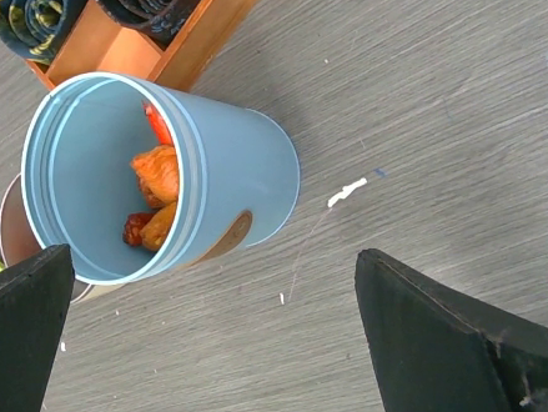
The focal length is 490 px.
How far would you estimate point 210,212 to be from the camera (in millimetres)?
239

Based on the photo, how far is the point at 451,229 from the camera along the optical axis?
321 millimetres

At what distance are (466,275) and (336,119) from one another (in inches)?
5.14

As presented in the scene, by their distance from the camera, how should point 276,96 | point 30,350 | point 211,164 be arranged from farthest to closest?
point 276,96, point 211,164, point 30,350

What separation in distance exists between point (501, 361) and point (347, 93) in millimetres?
284

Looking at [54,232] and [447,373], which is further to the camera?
[54,232]

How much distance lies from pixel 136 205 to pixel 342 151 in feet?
0.48

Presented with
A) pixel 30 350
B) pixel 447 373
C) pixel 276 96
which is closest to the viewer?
pixel 447 373

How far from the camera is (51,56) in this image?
0.37 m

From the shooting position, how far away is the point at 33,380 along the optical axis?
0.12 m

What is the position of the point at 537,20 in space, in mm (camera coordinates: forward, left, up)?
(298, -151, 107)

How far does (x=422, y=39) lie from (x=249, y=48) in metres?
0.12

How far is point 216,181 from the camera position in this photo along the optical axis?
0.24 meters

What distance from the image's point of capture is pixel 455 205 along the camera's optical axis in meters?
0.32

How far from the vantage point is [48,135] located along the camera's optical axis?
0.834 ft

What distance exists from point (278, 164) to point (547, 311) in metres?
0.18

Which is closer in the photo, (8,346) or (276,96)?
(8,346)

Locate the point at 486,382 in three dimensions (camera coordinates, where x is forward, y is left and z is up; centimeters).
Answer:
(7.9, -3.2, -2.7)

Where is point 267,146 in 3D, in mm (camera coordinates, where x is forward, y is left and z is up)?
(310, 5, 37)

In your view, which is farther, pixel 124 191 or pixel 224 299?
pixel 224 299

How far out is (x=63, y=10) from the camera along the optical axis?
353mm

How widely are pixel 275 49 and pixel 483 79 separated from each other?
0.457 feet

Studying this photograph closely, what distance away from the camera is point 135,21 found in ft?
1.09
